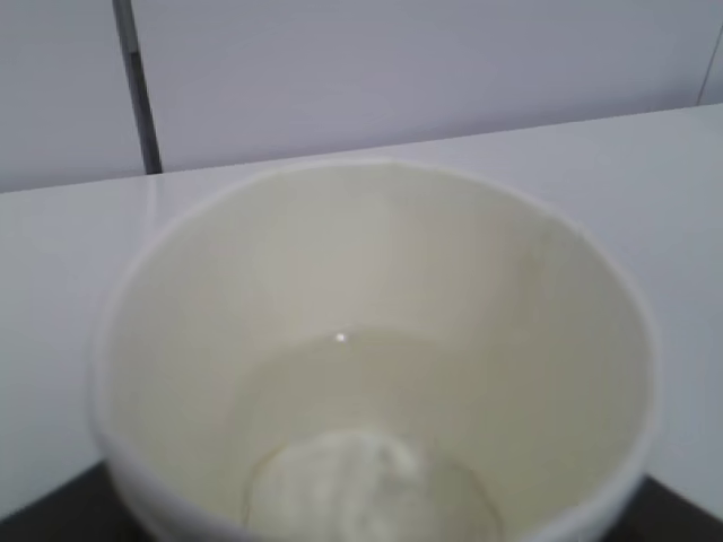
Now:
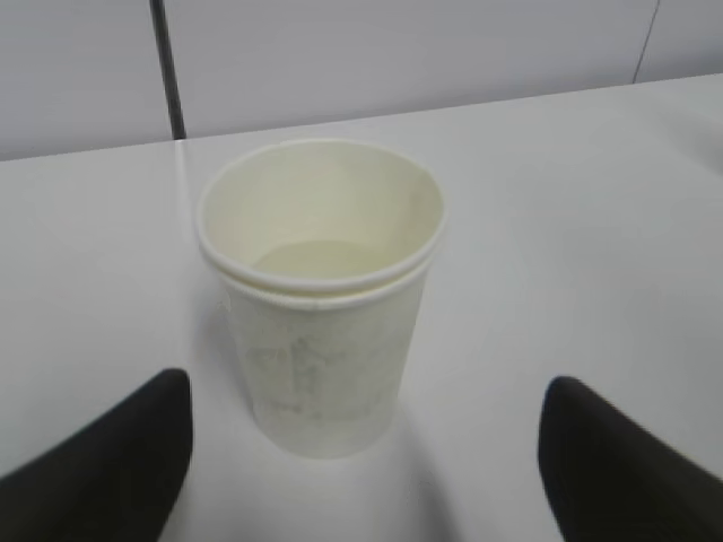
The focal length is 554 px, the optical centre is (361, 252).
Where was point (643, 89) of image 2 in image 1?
[715, 110]
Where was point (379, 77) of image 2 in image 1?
[403, 96]
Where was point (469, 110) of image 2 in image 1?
[512, 135]
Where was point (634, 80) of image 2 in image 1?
[699, 101]
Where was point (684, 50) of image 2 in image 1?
out of view
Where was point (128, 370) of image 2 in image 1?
out of view
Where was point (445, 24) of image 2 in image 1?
[484, 30]
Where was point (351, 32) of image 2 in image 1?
[370, 39]
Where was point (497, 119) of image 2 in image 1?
[549, 145]
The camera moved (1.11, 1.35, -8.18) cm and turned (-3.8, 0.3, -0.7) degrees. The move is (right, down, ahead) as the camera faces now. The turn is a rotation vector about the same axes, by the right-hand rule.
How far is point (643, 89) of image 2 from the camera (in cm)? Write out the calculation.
In image 1: (715, 110)
Lens distortion: small
Corrected for the turn = (715, 110) rotated by (3.8, -0.3, 0.7) degrees = (720, 75)
Parallax in x = 720 - 643 = 77 px
Pixels from centre = 720 - 361 = 359 px
Depth = (focal length × move right - pixels from centre × move ahead) / parallax = (554 × 1.11 - 359 × (-8.18)) / 77 = (614.94 - (-2936.62)) / 77 = 3551.56 / 77 = 46.1 cm
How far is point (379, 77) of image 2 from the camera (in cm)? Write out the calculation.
In image 1: (403, 96)
Lens distortion: small
Corrected for the turn = (403, 96) rotated by (3.8, -0.3, 0.7) degrees = (403, 56)
Parallax in x = 403 - 379 = 24 px
Pixels from centre = 403 - 361 = 42 px
Depth = (focal length × move right - pixels from centre × move ahead) / parallax = (554 × 1.11 - 42 × (-8.18)) / 24 = (614.94 - (-343.56)) / 24 = 958.5 / 24 = 39.9 cm
